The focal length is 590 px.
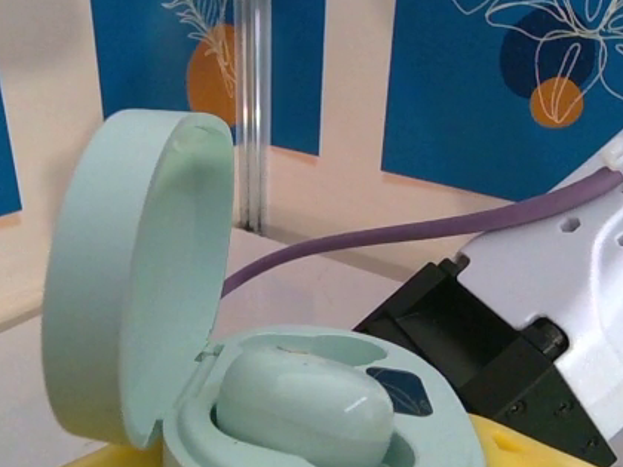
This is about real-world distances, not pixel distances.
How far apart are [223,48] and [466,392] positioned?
0.82m

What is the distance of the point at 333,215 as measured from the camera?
94.5 cm

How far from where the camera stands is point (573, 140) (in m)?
0.70

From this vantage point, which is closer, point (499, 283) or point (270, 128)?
point (499, 283)

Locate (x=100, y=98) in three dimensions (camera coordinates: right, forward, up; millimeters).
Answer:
(-263, 727, 168)

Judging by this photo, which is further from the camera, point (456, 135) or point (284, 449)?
point (456, 135)

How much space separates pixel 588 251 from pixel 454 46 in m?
0.64

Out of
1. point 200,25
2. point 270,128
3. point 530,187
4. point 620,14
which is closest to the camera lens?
point 620,14

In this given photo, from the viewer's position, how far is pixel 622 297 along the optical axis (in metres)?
0.16

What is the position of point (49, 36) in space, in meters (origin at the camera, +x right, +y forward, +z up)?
(-0.293, 0.653, 0.221)

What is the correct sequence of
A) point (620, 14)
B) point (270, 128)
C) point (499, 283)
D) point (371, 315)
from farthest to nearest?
point (270, 128), point (620, 14), point (371, 315), point (499, 283)

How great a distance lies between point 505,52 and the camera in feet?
2.34

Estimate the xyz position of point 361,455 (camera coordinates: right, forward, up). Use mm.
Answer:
(5, 62, -24)

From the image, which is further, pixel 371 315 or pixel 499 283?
pixel 371 315

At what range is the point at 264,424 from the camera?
0.06m

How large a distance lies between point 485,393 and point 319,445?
11.0 centimetres

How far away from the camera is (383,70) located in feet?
2.68

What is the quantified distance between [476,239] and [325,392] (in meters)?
0.15

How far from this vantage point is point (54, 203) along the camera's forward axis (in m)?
0.71

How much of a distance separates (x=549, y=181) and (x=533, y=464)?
72.0 centimetres

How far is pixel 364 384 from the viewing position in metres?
0.07

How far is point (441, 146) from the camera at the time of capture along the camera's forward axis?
0.80 m
